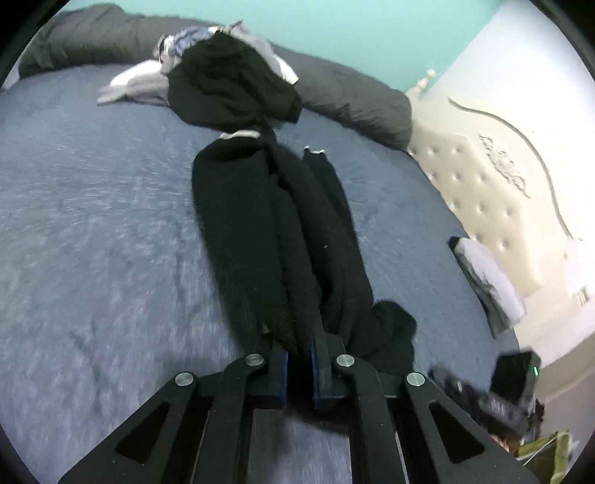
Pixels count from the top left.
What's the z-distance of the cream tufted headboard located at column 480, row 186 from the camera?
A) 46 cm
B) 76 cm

B

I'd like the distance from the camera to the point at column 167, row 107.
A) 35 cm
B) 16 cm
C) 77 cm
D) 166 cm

A

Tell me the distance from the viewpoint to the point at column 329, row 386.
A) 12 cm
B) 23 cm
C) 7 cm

C

